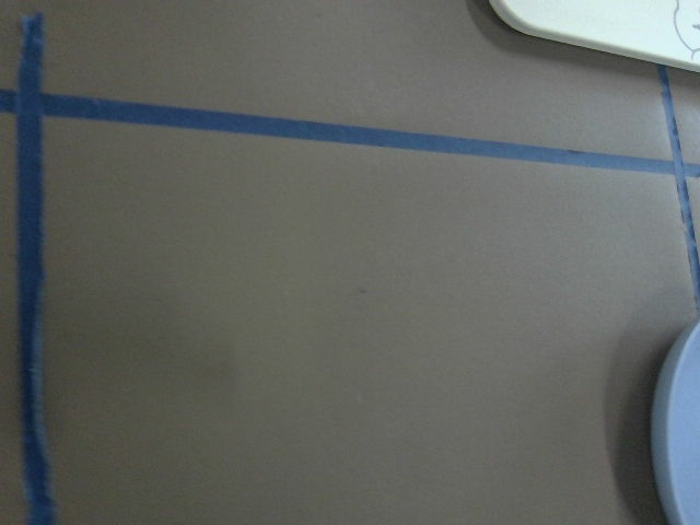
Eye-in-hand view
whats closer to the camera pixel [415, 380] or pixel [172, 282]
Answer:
Pixel [172, 282] is closer to the camera.
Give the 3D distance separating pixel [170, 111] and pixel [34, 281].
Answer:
That's roughly 0.095 meters.
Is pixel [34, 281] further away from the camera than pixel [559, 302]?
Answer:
no
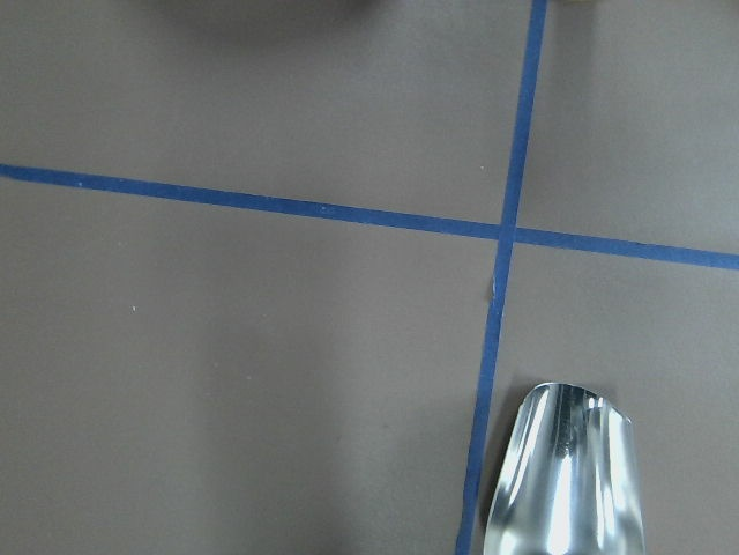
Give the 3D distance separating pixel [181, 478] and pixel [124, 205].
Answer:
That's roughly 0.188 meters.
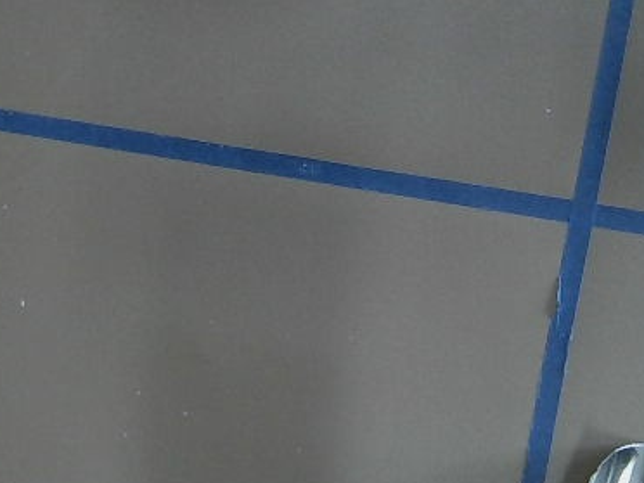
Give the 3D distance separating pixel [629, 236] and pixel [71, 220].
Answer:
That's roughly 0.248 meters.
